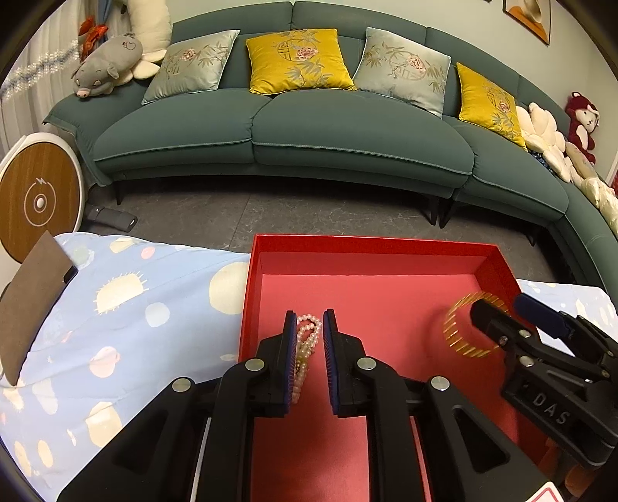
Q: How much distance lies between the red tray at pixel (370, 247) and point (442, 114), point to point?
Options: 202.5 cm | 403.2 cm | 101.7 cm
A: 101.7 cm
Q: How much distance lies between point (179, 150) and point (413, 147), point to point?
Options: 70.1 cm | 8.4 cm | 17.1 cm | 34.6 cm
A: 70.1 cm
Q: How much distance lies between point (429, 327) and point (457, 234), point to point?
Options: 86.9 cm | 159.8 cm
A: 86.9 cm
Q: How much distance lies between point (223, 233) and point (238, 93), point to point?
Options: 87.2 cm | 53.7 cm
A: 53.7 cm
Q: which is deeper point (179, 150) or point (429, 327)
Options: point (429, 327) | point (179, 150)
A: point (179, 150)
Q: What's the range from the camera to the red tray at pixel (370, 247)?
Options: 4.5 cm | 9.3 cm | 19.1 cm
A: 19.1 cm
